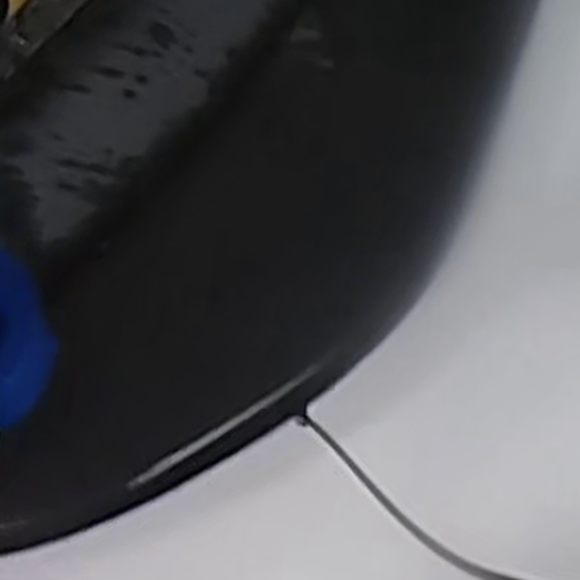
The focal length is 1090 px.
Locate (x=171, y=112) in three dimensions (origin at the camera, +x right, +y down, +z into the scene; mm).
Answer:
(-46, -68, 419)

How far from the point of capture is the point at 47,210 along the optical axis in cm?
38.0

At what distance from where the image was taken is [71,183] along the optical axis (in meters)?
0.389

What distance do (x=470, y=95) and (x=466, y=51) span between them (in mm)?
26

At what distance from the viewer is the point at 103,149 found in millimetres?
400

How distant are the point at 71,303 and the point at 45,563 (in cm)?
9.0

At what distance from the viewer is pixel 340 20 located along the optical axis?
1.454 ft

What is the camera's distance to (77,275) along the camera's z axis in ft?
1.161

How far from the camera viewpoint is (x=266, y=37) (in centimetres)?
44.5

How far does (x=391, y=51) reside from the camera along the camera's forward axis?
434 mm

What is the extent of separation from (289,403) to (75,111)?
155mm

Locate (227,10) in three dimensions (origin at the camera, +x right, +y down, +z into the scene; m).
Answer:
(-0.027, -0.117, 0.462)

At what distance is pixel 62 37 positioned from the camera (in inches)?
16.64

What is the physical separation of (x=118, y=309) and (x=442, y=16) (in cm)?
19.1

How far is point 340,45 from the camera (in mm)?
434

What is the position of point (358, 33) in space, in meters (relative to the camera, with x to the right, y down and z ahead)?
(0.027, -0.101, 0.439)

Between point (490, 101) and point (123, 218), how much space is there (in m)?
0.145
